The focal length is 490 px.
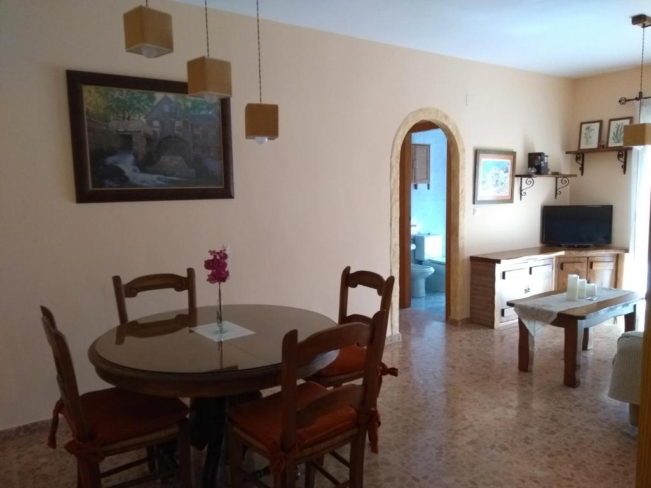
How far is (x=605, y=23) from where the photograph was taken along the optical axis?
12.5ft

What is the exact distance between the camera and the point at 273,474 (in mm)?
1760

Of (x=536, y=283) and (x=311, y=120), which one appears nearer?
(x=311, y=120)

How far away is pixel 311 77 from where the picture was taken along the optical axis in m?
3.79

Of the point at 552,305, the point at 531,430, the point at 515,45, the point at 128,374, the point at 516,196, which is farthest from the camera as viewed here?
the point at 516,196

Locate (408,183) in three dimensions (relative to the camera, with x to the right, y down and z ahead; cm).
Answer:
(95, -70, 560)

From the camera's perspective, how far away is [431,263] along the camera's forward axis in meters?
6.66

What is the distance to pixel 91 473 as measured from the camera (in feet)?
6.07

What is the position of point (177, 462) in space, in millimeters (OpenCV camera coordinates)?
(-712, 1047, 2338)

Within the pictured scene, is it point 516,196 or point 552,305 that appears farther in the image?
point 516,196

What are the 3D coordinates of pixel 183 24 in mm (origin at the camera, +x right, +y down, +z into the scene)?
(-934, -1443, 3205)

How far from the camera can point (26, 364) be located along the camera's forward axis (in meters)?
2.86

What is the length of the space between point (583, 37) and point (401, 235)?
2.60 meters

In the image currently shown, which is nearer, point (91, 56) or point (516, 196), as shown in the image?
point (91, 56)

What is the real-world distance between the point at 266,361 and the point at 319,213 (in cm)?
214

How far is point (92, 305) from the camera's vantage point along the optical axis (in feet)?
9.94

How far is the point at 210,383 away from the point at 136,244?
1640 mm

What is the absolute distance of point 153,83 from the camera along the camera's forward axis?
3090 mm

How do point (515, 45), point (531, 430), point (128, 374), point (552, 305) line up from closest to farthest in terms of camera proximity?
point (128, 374) → point (531, 430) → point (552, 305) → point (515, 45)

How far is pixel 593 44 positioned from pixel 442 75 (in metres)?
1.33

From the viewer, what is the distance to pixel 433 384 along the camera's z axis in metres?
3.52

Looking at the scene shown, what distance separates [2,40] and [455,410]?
342 cm

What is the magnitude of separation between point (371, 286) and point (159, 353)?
126 centimetres
